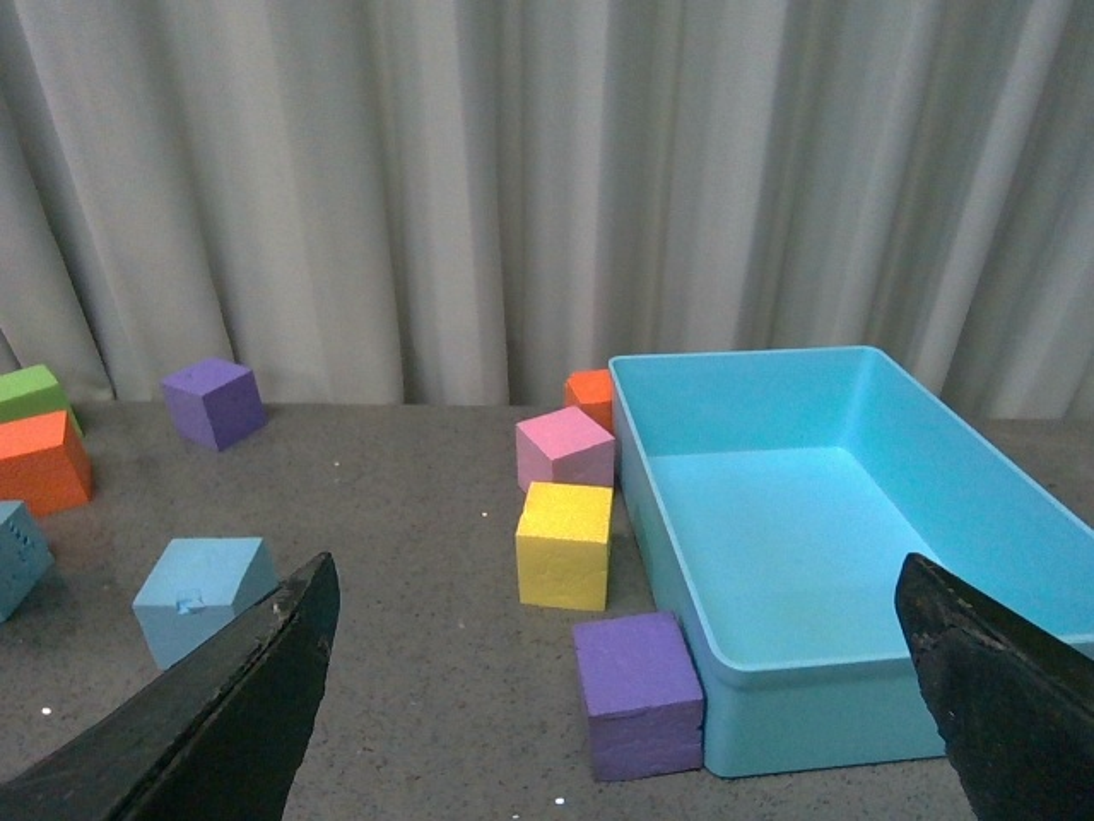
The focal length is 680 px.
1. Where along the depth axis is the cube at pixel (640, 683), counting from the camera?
34.4 centimeters
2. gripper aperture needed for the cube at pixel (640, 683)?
5.8 centimeters
